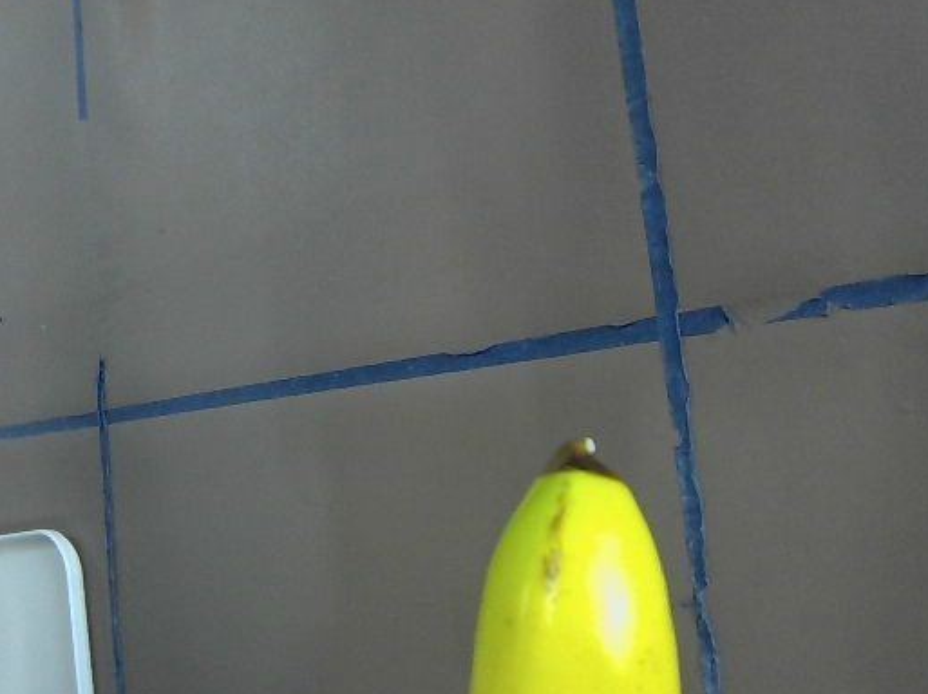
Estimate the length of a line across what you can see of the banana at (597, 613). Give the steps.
True span ≈ 3.3 cm
Edges: (480, 613), (670, 613)
Span in the image = 670 − 480 = 190 px
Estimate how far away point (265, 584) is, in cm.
46.9
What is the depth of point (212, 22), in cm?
50.1
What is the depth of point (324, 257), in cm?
44.6
